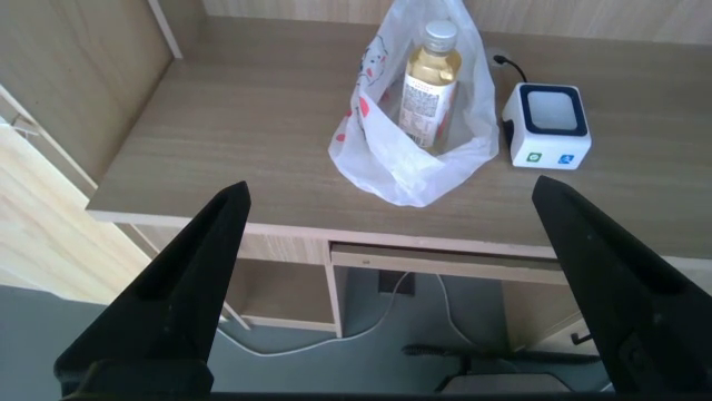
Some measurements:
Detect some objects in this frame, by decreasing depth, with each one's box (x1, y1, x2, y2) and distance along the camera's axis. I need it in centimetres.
1. white plastic bag: [328, 0, 498, 207], 46.4 cm
2. plastic bottle: [399, 20, 462, 154], 42.5 cm

